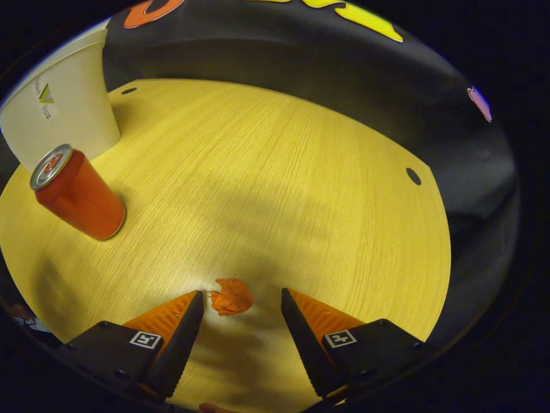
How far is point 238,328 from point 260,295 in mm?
45

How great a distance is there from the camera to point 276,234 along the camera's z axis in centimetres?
19.4

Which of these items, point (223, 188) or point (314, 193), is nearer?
point (223, 188)

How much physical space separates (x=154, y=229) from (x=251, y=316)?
14.2 centimetres

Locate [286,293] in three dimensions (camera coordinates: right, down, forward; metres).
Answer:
(0.012, 0.080, 0.136)

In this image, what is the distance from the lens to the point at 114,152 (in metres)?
0.193

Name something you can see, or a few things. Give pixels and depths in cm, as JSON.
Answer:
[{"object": "small orange crumpled paper", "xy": [231, 296], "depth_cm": 13.7}]

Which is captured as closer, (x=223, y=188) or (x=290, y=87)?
(x=223, y=188)

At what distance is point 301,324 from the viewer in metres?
0.089

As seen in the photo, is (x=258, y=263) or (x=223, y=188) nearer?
(x=258, y=263)

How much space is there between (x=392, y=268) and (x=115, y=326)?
30.0 centimetres

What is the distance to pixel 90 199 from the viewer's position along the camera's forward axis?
3.48 inches

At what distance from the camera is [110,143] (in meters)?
0.184

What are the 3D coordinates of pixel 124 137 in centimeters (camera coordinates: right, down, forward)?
(-24.7, -13.9, 21.2)

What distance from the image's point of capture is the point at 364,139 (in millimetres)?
353

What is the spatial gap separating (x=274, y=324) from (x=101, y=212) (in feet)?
0.657

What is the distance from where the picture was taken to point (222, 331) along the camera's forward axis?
0.129 meters

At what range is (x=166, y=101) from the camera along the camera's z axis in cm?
28.4
